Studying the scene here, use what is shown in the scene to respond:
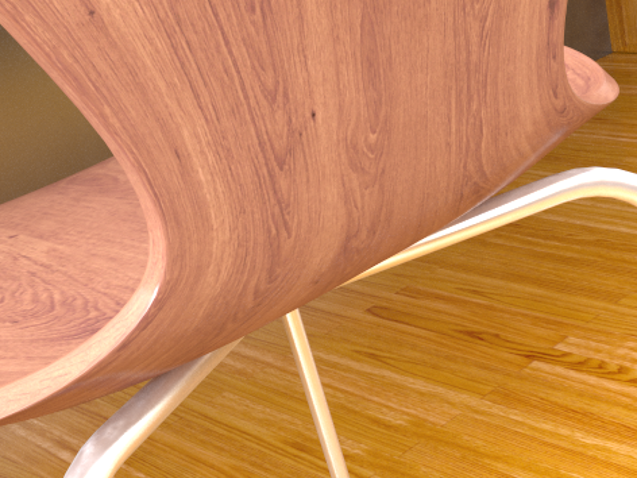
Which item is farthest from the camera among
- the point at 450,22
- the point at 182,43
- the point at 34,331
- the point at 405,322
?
the point at 405,322

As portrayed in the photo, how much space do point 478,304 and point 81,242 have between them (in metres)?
0.79

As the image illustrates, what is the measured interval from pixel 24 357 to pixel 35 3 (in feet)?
0.51

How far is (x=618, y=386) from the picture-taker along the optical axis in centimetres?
104

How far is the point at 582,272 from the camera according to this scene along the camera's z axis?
4.18 ft

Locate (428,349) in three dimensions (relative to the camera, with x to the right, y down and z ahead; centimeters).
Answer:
(11, 11, 118)

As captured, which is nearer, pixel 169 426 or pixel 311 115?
pixel 311 115

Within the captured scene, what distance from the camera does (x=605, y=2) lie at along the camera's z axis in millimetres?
2084

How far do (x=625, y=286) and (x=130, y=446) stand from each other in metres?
0.94

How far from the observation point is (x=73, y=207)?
56 centimetres

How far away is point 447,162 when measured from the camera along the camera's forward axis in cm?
40

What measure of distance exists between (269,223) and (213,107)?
43 mm

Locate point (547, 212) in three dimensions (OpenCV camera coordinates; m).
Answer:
(0.28, -0.03, 1.45)

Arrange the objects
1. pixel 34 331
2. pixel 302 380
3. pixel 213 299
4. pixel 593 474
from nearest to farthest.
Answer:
pixel 213 299
pixel 34 331
pixel 302 380
pixel 593 474

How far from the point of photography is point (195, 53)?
0.31m

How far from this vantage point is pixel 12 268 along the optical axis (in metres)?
0.49

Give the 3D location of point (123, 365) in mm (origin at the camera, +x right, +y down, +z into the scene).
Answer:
(-54, 34, 335)

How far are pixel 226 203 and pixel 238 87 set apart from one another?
1.3 inches

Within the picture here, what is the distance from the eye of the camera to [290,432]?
42.6 inches

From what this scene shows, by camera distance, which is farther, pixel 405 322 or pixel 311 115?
pixel 405 322

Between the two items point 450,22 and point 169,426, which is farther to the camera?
point 169,426

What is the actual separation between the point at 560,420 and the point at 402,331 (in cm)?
25

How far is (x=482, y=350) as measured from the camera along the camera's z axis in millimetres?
1155
